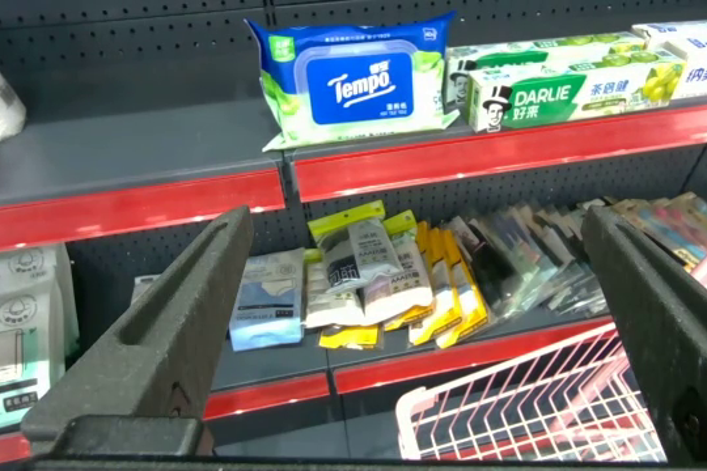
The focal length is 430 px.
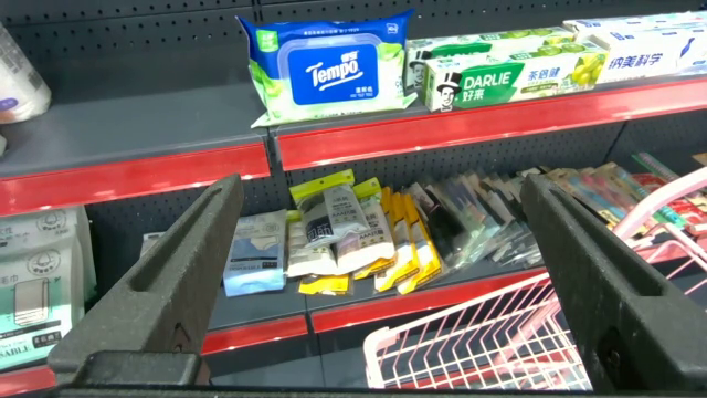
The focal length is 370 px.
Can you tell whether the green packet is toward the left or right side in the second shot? Right.
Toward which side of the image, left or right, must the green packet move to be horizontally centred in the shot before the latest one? Left.
